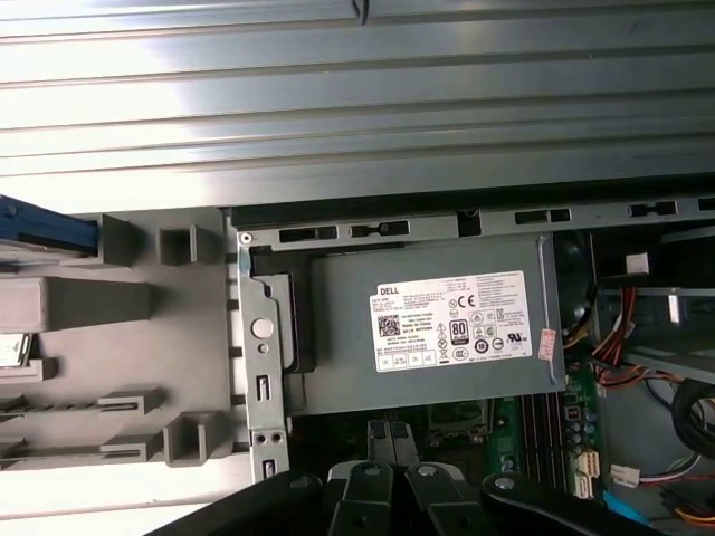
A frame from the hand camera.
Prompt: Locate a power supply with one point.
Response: [348, 381]

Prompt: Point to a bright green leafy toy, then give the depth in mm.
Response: No bright green leafy toy in this image

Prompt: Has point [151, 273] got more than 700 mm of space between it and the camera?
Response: No

